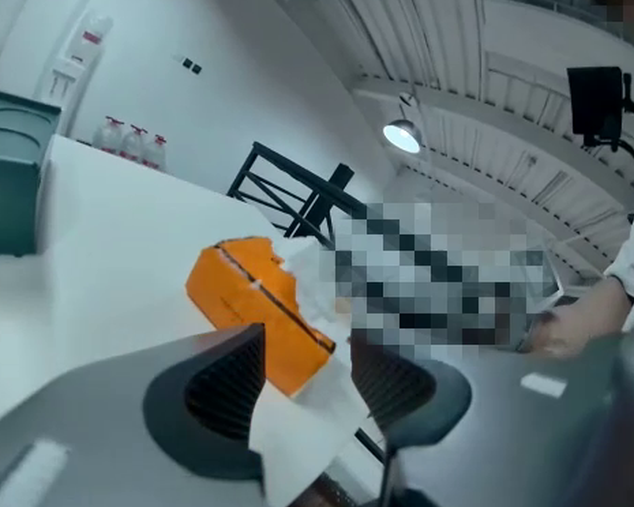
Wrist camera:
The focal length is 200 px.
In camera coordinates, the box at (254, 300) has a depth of 0.6 ft.
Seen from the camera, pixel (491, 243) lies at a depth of 11.9 ft.
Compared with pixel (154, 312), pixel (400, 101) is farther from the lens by 7.1 ft.
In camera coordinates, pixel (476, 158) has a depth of 9.5 ft.
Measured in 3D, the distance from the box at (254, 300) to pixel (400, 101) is 10.8 ft.
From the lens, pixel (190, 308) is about 0.7 ft away.
